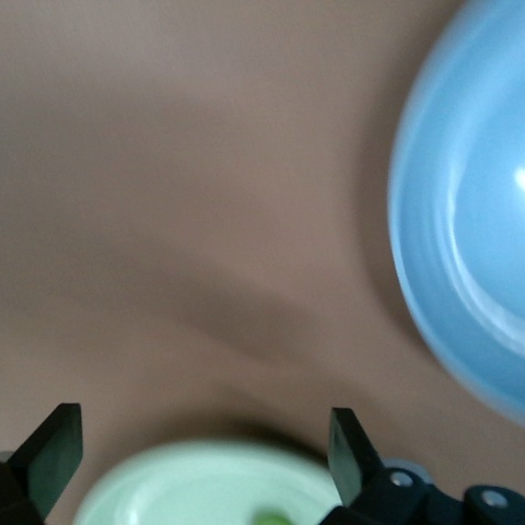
**Question:** How far ahead, along the approach direction, is the blue plate @ (x=483, y=207) from the gripper fingers? Report lengths in cm. Return JSON.
**Answer:** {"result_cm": 1.6}

**Question:** How far must I translate sideways so my jaws align with the blue plate @ (x=483, y=207)? Report lengths in cm. Return JSON. Positive means right.
**Answer:** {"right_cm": 11.3}

**Question:** How far is the blue plate @ (x=483, y=207) from the tool's pointing line, up or down, in the wrist camera image? Report lengths in cm. Return JSON. Positive means up.
**Answer:** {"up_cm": 8.6}

